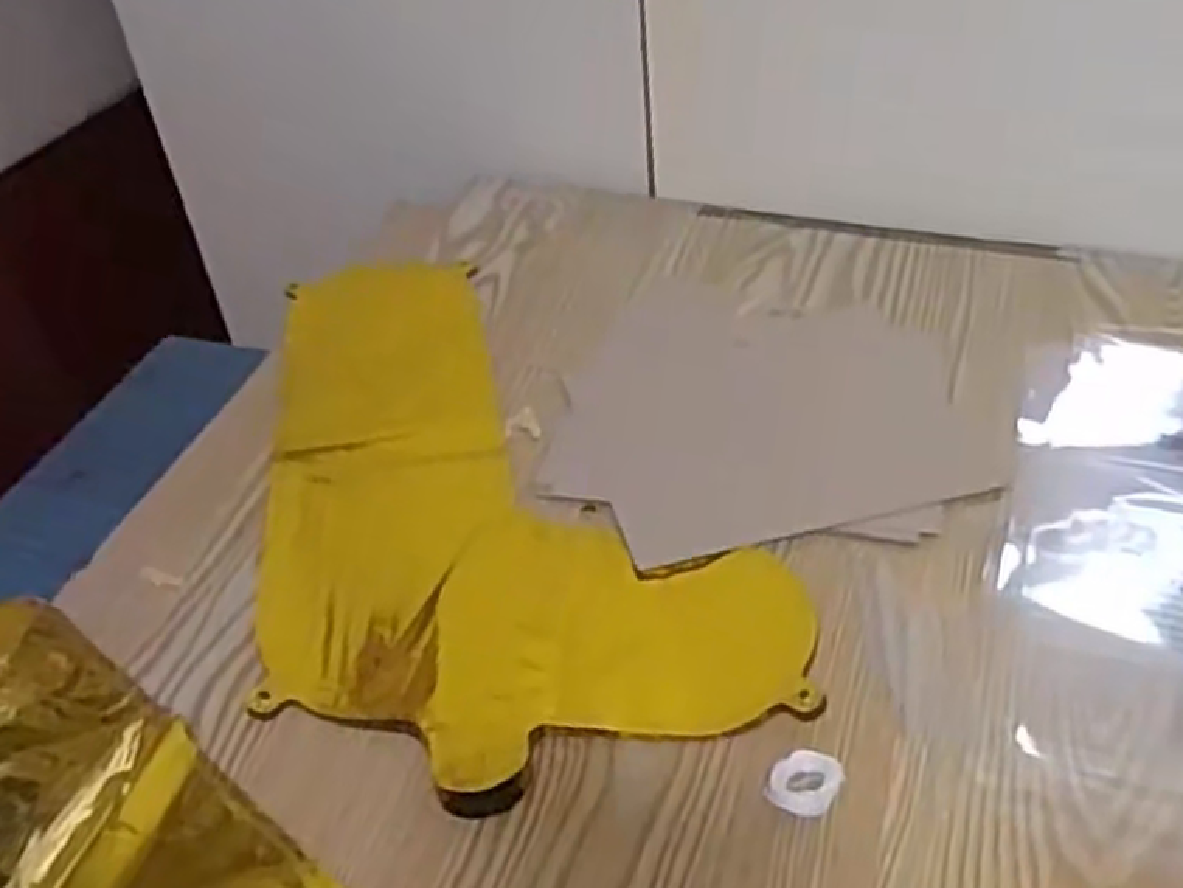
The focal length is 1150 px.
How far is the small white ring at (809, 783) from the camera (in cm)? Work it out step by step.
Edges: (770, 769), (836, 795)
True size: about 2.8 cm
Size in pixels = sqrt((836 - 770)^2 + (795 - 769)^2) = 71 px
Depth = focal length * true size / size in pixels = 1150 * 2.8 / 71 = 45.4 cm
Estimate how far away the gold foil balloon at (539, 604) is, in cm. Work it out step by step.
Edges: (254, 618), (817, 618)
True size: about 29.8 cm
Size in pixels = 817 - 254 = 563 px
Depth = focal length * true size / size in pixels = 1150 * 29.8 / 563 = 60.9 cm
